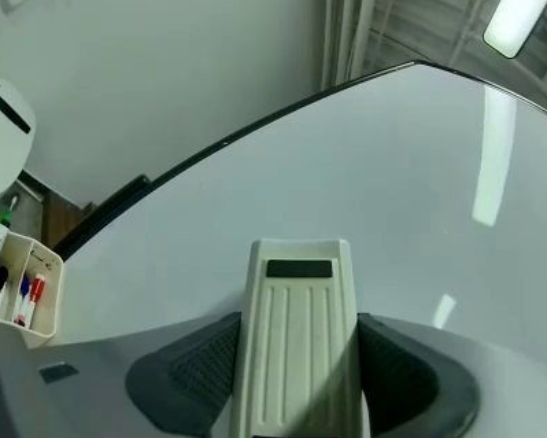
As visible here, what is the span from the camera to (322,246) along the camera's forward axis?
0.101 metres

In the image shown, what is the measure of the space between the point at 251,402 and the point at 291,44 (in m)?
2.052

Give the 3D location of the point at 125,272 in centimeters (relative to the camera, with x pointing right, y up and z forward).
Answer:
(-13.9, -5.0, 17.5)

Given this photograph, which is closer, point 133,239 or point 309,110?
point 133,239

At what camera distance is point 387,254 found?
12.2 centimetres

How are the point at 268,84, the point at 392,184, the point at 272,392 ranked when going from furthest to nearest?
1. the point at 268,84
2. the point at 392,184
3. the point at 272,392

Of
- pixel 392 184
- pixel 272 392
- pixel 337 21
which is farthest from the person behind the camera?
pixel 337 21

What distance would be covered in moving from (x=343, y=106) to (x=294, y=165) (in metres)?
0.136

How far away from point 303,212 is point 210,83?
5.521 feet

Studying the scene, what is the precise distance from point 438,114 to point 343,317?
0.890 feet

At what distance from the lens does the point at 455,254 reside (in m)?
0.106

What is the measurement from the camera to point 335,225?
5.77 inches

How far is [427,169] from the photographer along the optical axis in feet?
0.500

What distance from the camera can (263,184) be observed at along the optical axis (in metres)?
0.194

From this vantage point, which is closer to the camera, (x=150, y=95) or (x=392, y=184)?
(x=392, y=184)

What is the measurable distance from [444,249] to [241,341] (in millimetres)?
134

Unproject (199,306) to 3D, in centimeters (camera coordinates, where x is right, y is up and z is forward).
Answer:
(-5.2, -6.1, 13.7)

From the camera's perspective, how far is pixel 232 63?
135.5cm

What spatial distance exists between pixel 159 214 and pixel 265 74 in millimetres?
1821

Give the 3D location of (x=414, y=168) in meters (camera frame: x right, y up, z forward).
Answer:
(0.125, 0.045, 0.157)

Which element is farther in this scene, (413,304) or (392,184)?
(392,184)

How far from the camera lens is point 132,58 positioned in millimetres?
981

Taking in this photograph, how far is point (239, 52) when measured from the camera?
1306 mm
